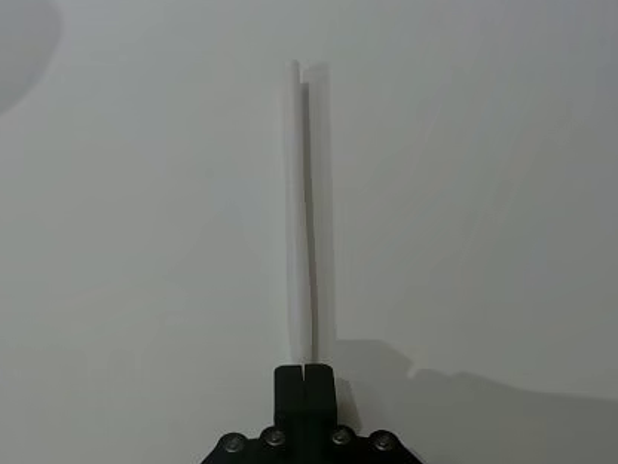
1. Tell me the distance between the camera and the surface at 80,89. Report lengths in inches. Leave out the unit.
9.4
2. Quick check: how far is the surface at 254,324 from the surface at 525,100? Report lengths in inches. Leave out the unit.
5.3
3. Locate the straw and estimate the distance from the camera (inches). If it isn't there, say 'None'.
302,211, 8.0 inches
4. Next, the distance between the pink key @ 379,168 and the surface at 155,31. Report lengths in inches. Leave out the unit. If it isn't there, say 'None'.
None
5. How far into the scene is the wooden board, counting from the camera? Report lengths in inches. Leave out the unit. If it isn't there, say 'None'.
None
